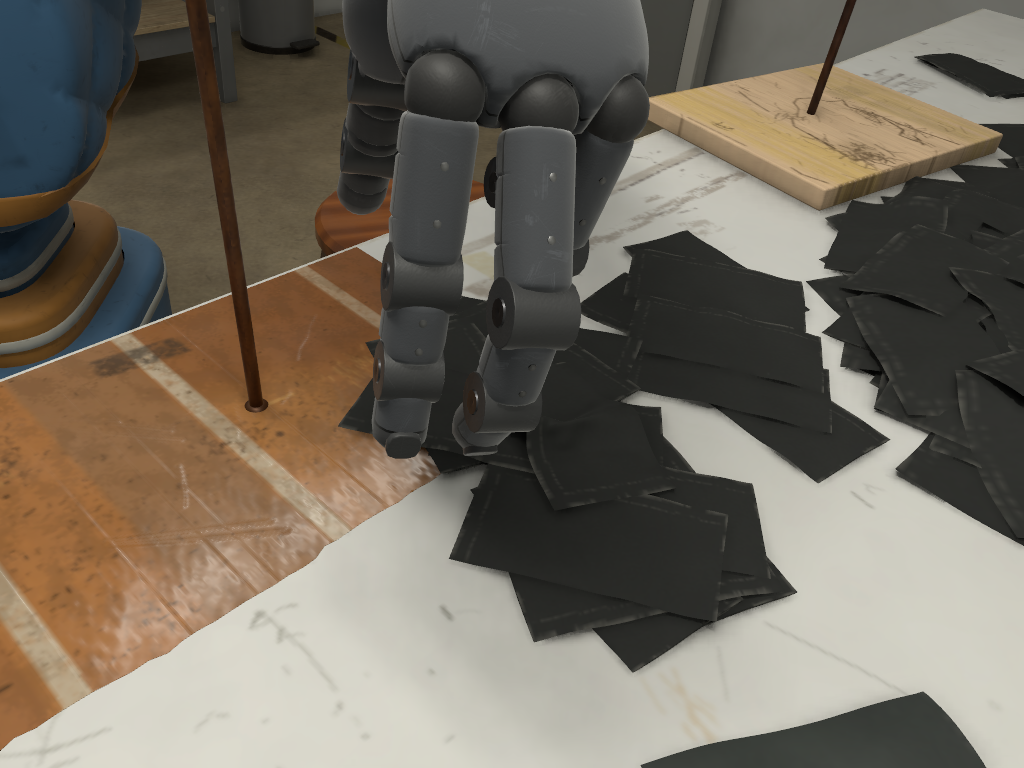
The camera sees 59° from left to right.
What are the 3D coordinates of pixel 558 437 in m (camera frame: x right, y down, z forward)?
(0.022, 0.025, 0.417)

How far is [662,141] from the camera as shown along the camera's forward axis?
74.7 cm

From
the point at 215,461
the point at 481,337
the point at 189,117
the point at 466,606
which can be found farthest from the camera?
the point at 189,117

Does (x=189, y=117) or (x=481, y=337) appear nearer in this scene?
(x=481, y=337)

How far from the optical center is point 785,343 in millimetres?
518

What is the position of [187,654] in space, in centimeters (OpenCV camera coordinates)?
(-11.7, 9.8, 32.6)

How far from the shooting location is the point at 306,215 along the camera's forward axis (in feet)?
7.010

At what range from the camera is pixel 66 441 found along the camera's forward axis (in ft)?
1.331

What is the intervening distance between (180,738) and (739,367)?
1.075 ft

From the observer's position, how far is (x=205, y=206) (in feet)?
6.974

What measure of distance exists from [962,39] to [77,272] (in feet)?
3.426

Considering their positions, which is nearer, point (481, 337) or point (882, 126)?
point (481, 337)

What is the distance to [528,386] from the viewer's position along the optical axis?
0.226m

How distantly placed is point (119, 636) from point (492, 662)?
0.137 m

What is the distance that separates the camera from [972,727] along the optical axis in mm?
332

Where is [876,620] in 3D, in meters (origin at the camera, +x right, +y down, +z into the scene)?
(0.149, 0.097, 0.368)

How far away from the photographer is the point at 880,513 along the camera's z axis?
418 mm

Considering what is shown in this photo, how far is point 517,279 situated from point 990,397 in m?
0.362

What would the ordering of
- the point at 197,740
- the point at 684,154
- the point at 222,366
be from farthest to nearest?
1. the point at 684,154
2. the point at 222,366
3. the point at 197,740

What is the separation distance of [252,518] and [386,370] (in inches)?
7.19

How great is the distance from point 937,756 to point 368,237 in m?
0.982

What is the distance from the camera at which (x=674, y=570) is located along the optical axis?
37.1 centimetres

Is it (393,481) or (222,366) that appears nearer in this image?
(393,481)
